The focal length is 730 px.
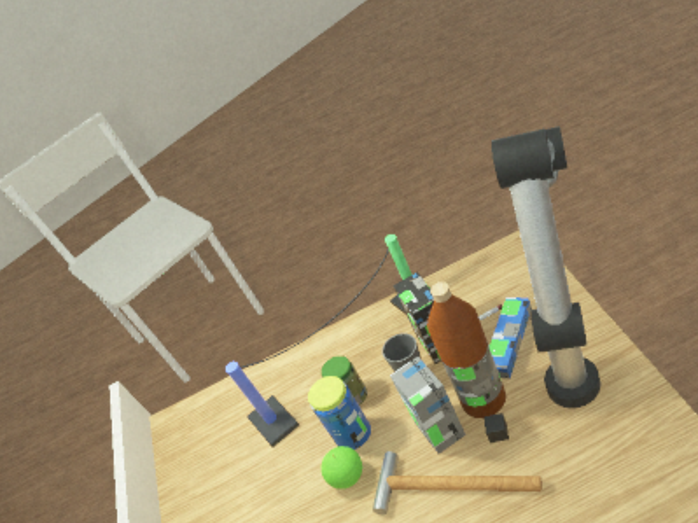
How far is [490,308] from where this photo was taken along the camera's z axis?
152.0cm

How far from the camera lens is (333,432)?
53.26 inches

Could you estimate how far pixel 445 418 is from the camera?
127.0cm

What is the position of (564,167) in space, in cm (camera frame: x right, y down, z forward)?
(37.7, -16.6, 125.1)

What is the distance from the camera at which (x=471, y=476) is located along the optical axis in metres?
1.23

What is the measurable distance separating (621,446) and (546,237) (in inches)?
15.50

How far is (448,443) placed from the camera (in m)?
1.31

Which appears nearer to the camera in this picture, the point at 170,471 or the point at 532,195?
the point at 532,195

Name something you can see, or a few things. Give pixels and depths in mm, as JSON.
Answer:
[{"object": "bottle", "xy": [466, 354], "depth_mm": 1212}, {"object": "box", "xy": [427, 404], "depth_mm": 1230}, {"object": "jar", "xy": [340, 411], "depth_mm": 1312}]

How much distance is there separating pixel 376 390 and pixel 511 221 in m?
1.49

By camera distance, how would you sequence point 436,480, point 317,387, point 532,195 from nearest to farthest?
point 532,195 → point 436,480 → point 317,387

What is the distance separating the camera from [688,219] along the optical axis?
2464 millimetres

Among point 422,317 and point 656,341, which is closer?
point 422,317

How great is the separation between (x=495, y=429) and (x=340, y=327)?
493 millimetres

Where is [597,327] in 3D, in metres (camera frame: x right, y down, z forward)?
(0.485, 0.130, 1.383)

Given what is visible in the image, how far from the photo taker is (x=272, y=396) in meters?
1.55

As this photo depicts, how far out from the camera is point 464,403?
1.32 m

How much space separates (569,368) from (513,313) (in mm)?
234
